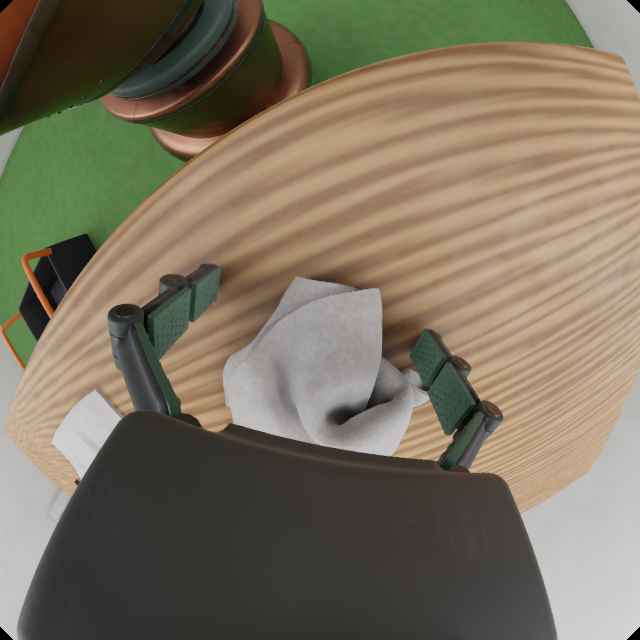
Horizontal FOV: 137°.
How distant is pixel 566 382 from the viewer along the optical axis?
0.684ft

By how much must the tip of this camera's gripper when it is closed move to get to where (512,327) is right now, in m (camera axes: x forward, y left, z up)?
(0.009, -0.156, -0.010)

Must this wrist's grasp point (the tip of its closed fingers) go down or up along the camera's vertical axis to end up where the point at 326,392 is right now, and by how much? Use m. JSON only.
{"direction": "down", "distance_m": 0.043}

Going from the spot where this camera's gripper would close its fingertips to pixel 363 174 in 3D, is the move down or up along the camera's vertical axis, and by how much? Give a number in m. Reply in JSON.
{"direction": "up", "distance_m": 0.080}

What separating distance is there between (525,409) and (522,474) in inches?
8.04

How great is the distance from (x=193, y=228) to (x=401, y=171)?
134 millimetres

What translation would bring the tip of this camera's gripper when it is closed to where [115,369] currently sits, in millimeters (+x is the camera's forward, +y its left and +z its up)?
(41, 207, -54)

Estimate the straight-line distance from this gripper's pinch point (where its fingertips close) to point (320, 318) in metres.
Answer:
0.03

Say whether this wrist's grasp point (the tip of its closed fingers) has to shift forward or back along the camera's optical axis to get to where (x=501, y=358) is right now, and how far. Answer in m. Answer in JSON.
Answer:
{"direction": "forward", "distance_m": 0.022}

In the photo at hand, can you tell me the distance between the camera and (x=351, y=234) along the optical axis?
0.505 ft

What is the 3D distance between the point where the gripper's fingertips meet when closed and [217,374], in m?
0.10

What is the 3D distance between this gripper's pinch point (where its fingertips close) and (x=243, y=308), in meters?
0.05

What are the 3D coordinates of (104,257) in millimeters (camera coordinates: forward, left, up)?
(160, 171, 50)

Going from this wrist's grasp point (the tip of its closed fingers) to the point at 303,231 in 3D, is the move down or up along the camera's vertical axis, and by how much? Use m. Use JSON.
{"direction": "up", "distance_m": 0.049}

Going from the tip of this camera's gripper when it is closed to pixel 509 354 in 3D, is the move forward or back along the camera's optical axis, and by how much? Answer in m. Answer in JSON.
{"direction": "forward", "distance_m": 0.020}

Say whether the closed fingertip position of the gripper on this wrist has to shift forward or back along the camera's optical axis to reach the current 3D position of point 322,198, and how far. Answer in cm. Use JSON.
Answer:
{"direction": "back", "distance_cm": 2.6}

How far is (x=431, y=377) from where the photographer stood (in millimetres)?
150

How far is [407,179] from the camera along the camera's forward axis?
0.449ft

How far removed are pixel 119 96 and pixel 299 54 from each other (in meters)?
0.46

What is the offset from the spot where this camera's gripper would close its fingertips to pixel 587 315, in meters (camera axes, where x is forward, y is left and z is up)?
(0.000, -0.265, 0.001)
